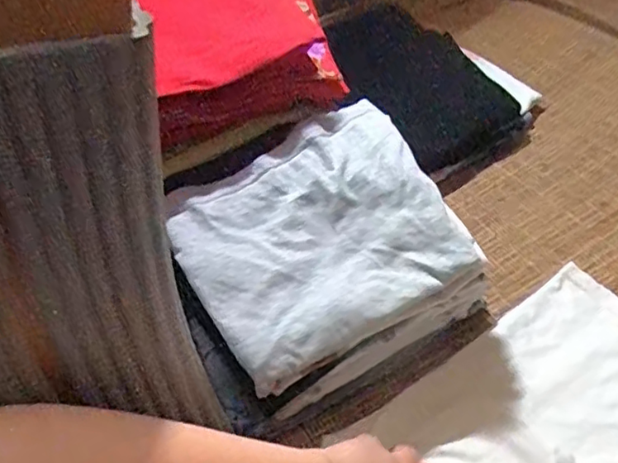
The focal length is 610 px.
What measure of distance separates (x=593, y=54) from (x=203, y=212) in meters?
0.613

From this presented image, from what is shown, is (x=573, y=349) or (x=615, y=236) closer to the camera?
(x=573, y=349)

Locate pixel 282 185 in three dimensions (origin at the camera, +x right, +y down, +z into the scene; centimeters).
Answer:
(-2.4, -4.1, 53.8)

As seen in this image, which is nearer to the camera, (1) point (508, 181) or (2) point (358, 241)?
(2) point (358, 241)

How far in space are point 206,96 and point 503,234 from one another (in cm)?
36.9

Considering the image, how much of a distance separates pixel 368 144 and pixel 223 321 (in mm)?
208

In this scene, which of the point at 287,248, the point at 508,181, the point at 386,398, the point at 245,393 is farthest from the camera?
the point at 508,181

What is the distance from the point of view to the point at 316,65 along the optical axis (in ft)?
1.866

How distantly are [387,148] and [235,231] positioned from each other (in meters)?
0.156

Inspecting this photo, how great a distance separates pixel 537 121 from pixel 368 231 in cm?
38.6

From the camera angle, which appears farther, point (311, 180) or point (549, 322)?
point (549, 322)

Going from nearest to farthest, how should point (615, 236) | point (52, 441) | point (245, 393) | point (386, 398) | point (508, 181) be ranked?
1. point (52, 441)
2. point (245, 393)
3. point (386, 398)
4. point (615, 236)
5. point (508, 181)

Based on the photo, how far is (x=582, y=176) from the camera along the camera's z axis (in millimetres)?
715

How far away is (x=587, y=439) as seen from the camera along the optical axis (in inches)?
20.48

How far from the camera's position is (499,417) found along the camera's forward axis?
0.532 meters

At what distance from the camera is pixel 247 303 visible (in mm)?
476

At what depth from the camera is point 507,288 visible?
0.639 metres

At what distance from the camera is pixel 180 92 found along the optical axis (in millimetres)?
498

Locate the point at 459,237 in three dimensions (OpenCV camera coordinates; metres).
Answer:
(0.125, 0.005, 0.501)

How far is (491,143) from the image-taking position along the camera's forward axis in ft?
2.512

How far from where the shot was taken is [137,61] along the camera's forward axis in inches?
9.91

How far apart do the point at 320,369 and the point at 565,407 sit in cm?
22.7

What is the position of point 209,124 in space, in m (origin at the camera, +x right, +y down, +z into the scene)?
(-0.089, -0.095, 0.539)
